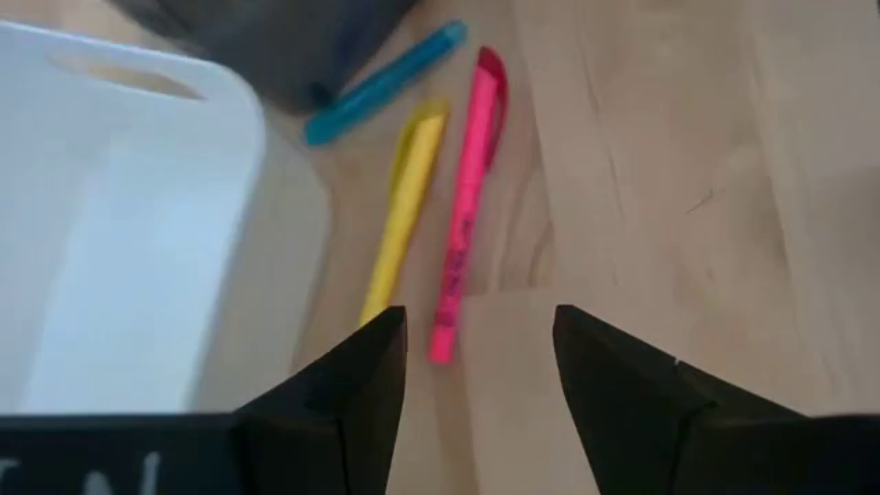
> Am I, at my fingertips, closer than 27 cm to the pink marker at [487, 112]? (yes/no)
yes
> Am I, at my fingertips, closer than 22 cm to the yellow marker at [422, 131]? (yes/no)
yes
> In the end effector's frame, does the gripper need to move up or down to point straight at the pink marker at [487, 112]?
up
